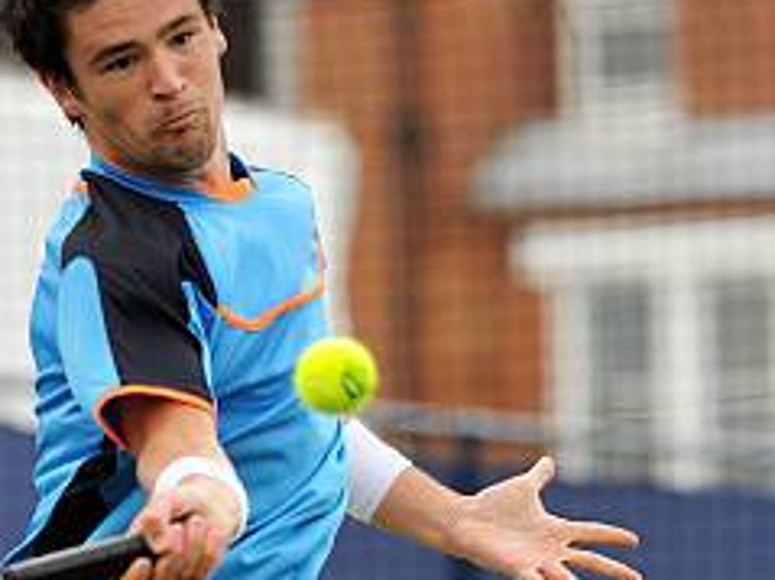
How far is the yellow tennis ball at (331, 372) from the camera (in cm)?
1122.7
